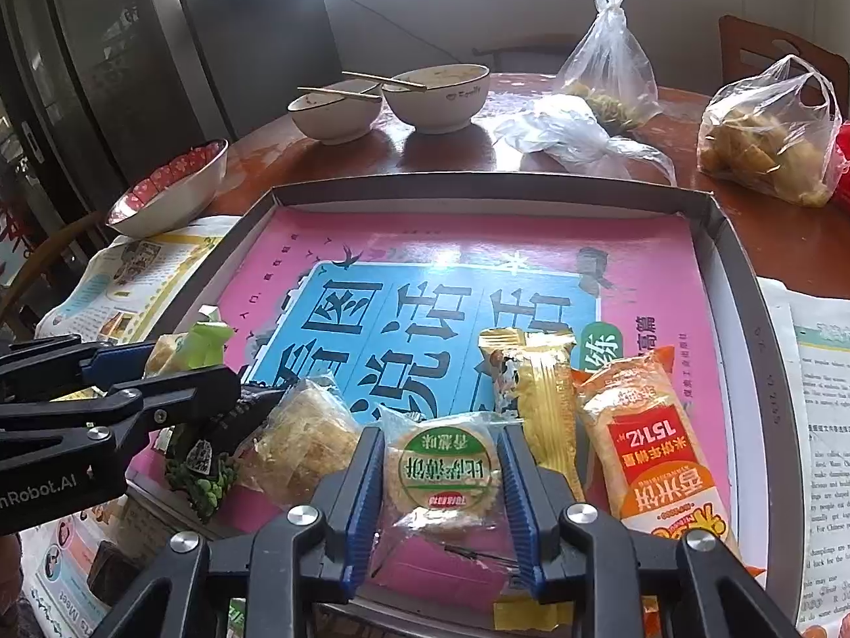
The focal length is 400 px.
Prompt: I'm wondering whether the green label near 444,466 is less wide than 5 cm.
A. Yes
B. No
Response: A

